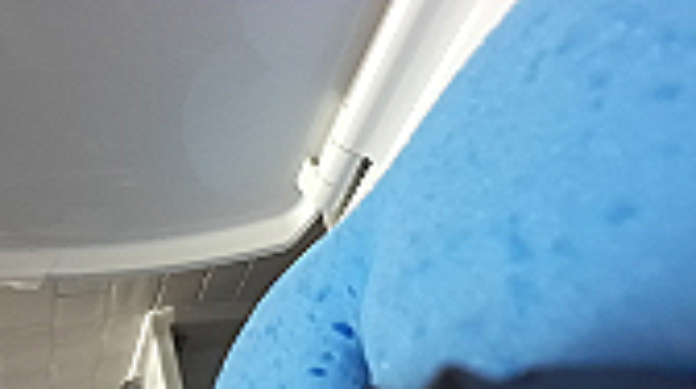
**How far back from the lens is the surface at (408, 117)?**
about 6.6 in

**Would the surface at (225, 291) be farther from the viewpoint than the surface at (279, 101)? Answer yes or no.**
yes

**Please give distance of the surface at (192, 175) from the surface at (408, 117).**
about 4.5 in

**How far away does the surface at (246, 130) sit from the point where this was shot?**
about 7.3 in

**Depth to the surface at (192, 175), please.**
about 7.5 in

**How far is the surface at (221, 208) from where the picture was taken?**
about 8.1 in

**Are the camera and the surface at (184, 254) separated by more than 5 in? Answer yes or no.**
yes

